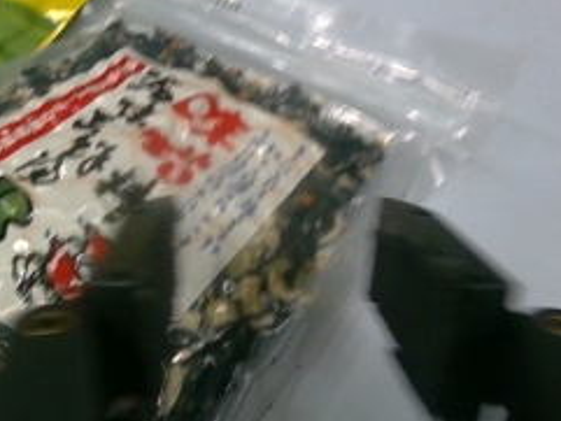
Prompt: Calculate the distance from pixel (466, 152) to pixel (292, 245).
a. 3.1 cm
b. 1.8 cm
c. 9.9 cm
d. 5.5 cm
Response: c

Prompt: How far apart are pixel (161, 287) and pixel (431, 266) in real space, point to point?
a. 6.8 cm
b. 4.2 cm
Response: b

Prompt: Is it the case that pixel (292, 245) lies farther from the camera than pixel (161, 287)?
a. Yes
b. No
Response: a

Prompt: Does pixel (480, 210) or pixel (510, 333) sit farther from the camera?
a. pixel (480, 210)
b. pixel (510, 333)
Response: a

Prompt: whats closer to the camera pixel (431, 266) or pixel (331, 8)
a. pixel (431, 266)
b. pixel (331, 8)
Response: a

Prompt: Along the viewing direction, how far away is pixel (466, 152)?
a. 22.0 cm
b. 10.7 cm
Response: a

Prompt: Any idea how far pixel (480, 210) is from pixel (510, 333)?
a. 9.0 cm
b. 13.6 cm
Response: b

